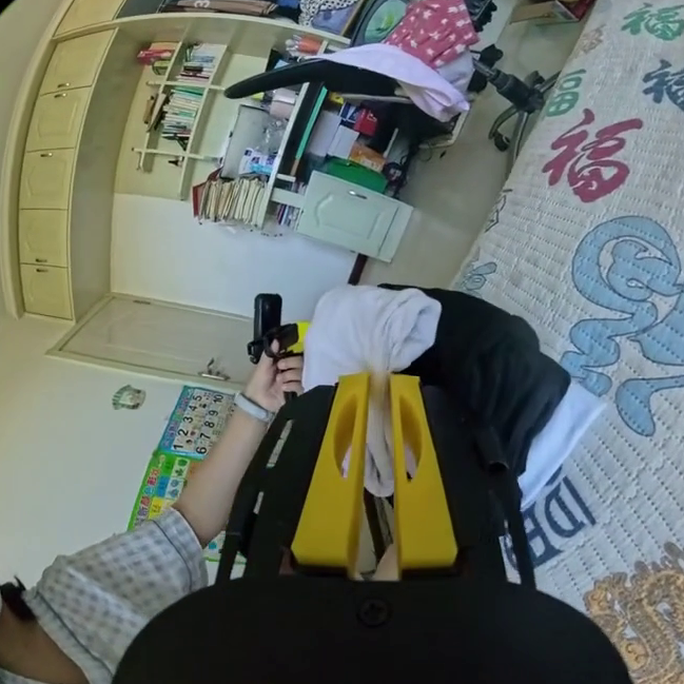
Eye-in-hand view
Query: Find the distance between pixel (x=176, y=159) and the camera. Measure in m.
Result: 1.60
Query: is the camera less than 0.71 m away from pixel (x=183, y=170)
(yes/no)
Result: No
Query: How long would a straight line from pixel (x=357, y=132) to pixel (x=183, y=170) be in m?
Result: 1.09
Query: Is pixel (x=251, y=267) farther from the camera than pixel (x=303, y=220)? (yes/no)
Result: Yes
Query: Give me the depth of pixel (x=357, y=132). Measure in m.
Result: 1.50
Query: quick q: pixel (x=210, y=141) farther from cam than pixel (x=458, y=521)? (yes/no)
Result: Yes
